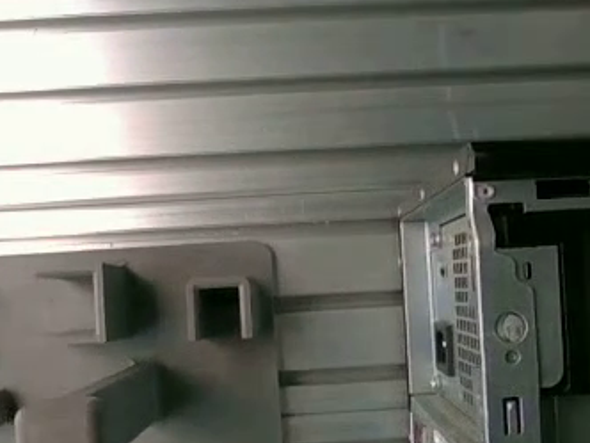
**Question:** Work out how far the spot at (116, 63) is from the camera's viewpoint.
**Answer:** Roughly 39.3 centimetres

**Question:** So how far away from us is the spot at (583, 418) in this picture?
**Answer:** Roughly 21.8 centimetres

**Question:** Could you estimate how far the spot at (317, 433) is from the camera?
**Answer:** Roughly 37.3 centimetres

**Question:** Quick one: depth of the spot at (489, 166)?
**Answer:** Roughly 21.2 centimetres

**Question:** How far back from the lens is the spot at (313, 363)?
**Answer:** Roughly 37.6 centimetres

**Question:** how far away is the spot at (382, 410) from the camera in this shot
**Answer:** Roughly 37.4 centimetres

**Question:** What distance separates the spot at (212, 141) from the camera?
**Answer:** Roughly 38.8 centimetres

